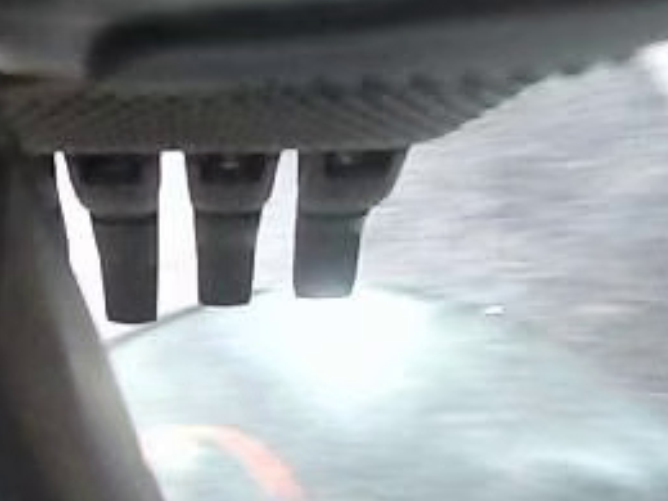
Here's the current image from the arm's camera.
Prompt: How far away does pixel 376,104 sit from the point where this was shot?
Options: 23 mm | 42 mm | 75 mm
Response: 75 mm

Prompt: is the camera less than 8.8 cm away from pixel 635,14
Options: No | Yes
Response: Yes

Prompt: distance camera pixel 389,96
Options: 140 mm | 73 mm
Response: 73 mm

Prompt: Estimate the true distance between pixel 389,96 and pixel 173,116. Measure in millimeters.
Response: 20 mm

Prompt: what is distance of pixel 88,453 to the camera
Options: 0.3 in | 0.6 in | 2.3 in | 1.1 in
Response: 2.3 in

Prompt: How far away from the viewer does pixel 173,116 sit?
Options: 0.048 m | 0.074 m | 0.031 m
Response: 0.074 m

